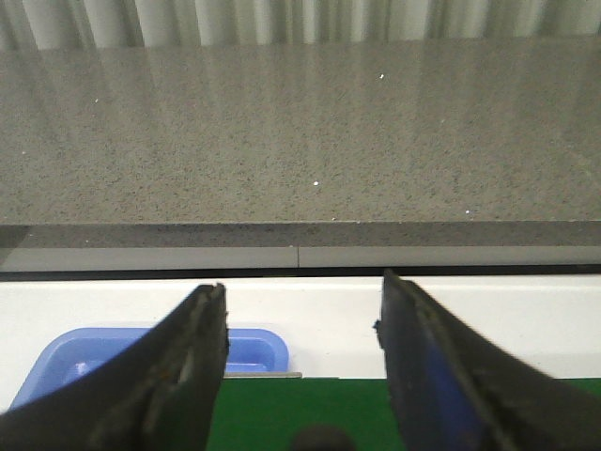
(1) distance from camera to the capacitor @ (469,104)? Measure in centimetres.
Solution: I don't see a capacitor.
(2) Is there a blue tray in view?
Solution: yes
